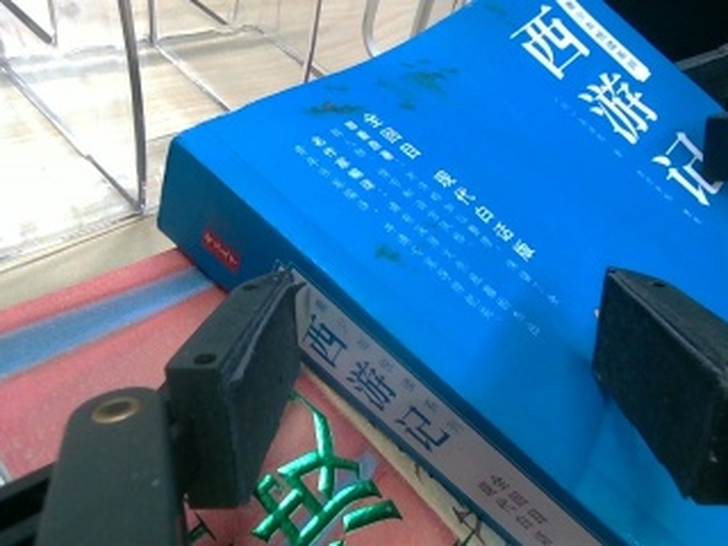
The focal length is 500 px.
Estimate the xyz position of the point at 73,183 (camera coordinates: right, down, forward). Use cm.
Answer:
(-12.3, -3.8, 21.9)

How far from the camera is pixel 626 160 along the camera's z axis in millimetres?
155

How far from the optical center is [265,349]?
3.03 inches

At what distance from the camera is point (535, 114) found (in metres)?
0.148

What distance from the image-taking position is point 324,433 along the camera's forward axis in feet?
0.351

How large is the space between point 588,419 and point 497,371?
19mm

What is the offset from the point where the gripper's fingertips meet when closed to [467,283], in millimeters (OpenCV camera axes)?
(2, -5, -17)

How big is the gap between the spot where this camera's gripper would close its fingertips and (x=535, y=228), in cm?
2.9

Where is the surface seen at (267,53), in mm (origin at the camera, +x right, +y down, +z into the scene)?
(-63, -145, 332)

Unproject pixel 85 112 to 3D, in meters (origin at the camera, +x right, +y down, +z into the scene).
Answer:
(-0.134, -0.077, 0.247)

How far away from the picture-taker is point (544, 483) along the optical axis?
92mm

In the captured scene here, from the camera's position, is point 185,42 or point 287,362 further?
point 185,42

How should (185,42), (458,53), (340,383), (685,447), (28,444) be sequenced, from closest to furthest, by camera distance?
(685,447)
(28,444)
(340,383)
(458,53)
(185,42)

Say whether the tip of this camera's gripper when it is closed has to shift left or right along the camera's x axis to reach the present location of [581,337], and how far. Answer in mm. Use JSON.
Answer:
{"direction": "right", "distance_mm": 26}

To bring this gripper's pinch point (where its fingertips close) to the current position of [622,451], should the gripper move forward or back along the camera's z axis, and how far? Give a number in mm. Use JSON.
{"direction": "back", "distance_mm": 27}

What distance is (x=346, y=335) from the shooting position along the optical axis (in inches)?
3.79

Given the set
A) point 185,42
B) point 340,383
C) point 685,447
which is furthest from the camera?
point 185,42

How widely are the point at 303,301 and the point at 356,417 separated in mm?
34

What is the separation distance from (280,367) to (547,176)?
0.090 meters

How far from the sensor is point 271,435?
81mm

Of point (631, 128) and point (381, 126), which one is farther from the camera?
point (631, 128)

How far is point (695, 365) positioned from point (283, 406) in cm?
6.4

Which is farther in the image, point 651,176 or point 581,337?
point 651,176

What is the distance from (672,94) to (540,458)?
6.20 inches

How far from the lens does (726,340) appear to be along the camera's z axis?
65 millimetres

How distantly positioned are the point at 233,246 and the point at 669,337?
8.6 cm

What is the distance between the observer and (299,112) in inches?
4.24
